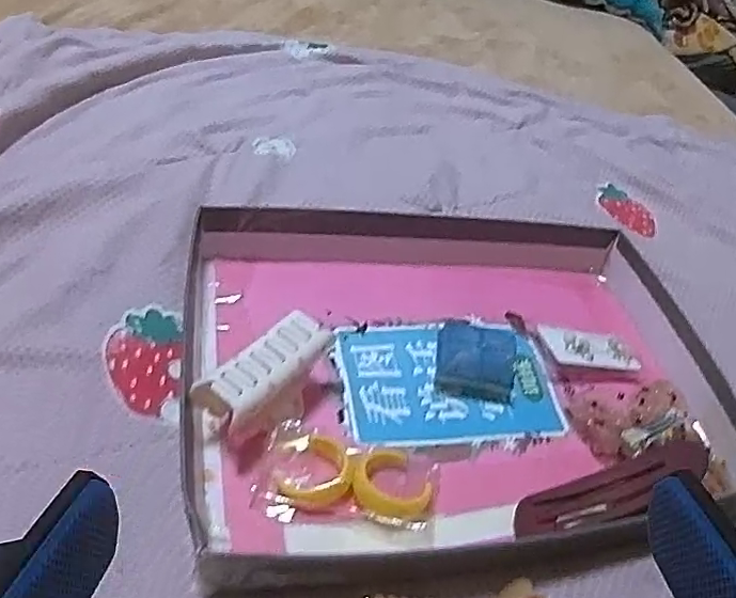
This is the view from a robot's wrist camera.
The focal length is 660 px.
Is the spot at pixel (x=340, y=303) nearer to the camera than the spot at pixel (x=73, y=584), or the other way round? the spot at pixel (x=73, y=584)
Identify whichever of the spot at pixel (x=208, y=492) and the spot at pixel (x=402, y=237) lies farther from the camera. the spot at pixel (x=402, y=237)
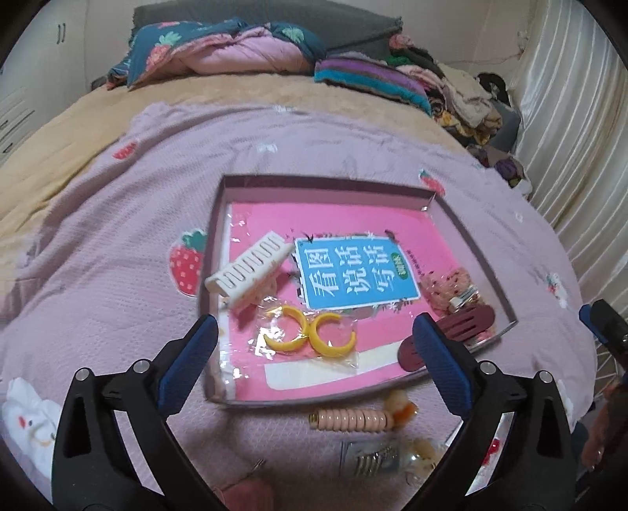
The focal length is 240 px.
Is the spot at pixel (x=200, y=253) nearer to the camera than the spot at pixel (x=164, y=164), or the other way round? the spot at pixel (x=200, y=253)
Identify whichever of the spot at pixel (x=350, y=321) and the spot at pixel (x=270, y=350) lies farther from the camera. the spot at pixel (x=350, y=321)
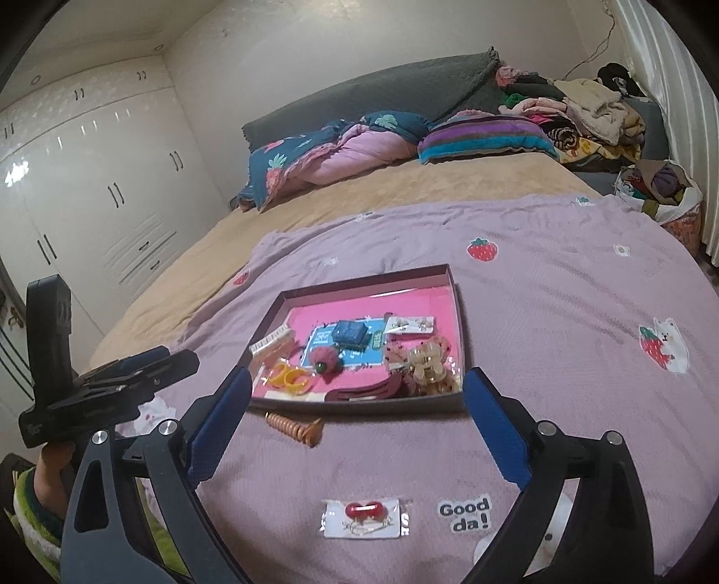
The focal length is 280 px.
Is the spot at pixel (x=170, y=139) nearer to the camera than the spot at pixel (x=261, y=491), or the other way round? the spot at pixel (x=261, y=491)
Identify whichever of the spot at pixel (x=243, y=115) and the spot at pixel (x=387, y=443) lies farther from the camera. the spot at pixel (x=243, y=115)
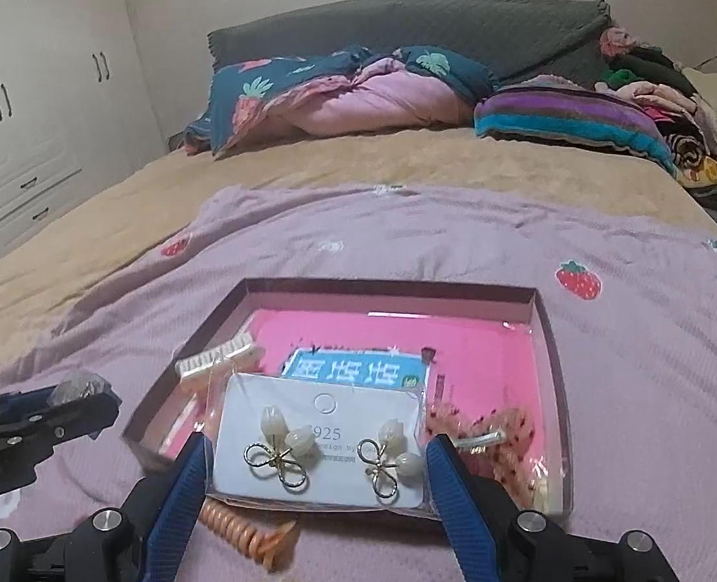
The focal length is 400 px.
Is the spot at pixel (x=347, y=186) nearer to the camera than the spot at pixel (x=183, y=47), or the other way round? the spot at pixel (x=347, y=186)
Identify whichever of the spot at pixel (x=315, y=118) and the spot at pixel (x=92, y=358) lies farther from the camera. the spot at pixel (x=315, y=118)
